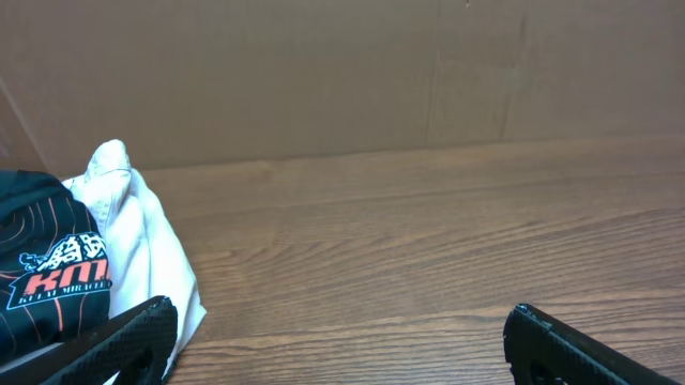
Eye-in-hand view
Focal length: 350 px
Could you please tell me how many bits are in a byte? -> Eight bits.
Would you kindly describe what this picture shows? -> Dark printed fabric and white fabric lie at the left of a wood-grain surface with a plain brown panel behind it, and two dark gripper fingers reach in from the bottom.
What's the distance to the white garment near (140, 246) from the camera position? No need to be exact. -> Roughly 12 inches.
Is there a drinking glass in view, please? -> No, there isn't.
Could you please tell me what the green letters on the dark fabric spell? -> The large letters on the dark fabric are actually red-orange rather than green, and they read "KM".
